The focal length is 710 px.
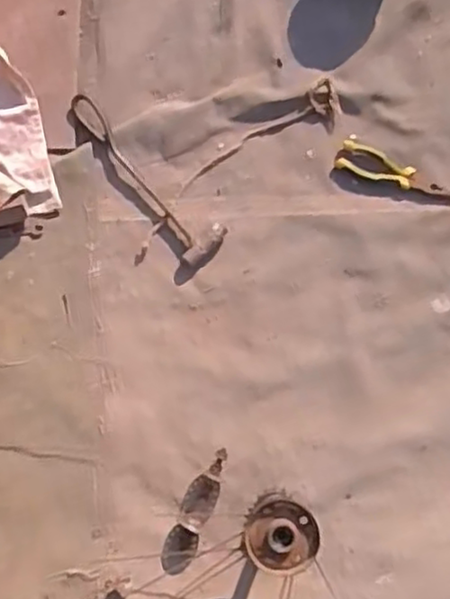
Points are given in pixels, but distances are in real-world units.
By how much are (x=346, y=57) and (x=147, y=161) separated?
1.095ft

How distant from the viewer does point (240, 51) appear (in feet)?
3.308

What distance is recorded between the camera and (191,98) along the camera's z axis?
1.009m

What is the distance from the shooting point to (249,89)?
1.010 meters

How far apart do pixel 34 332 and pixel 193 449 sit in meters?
0.266

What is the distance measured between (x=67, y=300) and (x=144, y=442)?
0.712ft

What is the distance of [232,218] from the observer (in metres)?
0.995

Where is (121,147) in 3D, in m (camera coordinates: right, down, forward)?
(-0.149, -0.218, 0.996)

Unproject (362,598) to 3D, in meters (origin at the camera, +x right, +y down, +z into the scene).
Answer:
(0.174, 0.378, 0.968)

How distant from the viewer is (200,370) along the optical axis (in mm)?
977

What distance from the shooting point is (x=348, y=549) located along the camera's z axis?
3.191 ft

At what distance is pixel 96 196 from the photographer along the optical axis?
0.991 meters

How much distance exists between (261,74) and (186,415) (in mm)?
496

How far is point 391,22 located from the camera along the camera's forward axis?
102.3 cm

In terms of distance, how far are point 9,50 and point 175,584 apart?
0.771 metres

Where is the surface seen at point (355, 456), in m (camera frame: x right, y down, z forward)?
(0.170, 0.202, 0.965)

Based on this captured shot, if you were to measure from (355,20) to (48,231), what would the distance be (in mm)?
548

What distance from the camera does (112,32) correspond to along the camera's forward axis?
1.009 meters
